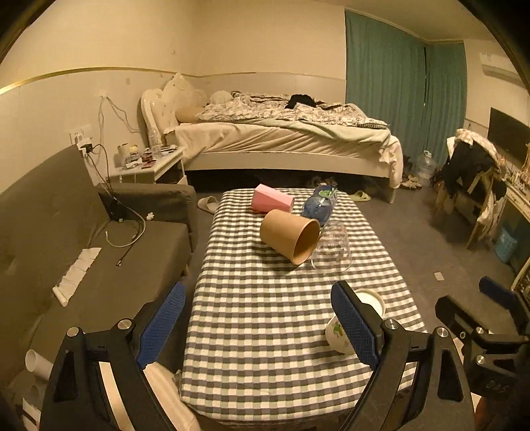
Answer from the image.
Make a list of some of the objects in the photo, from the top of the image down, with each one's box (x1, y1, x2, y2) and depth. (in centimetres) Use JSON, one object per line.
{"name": "white bed", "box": [141, 74, 403, 203], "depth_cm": 136.7}
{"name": "white nightstand", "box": [109, 148, 187, 185], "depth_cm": 119.8}
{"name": "clear plastic container", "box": [414, 150, 436, 186], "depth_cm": 193.7}
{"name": "slipper", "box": [349, 190, 371, 202], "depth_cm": 164.8}
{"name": "slipper", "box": [197, 196, 219, 214], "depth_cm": 150.2}
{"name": "brown cardboard cup", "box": [260, 209, 320, 265], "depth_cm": 33.8}
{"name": "clear plastic container", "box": [311, 221, 352, 274], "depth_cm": 40.5}

